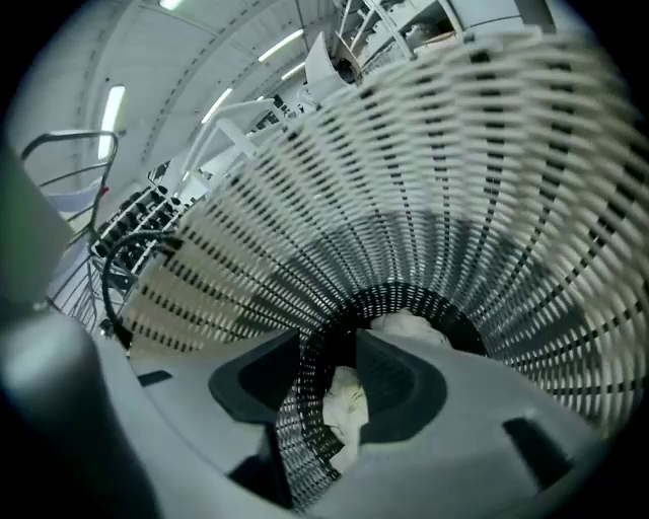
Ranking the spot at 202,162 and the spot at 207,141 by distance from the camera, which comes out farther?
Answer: The spot at 202,162.
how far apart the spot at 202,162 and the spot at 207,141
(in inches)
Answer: ~11.2in.
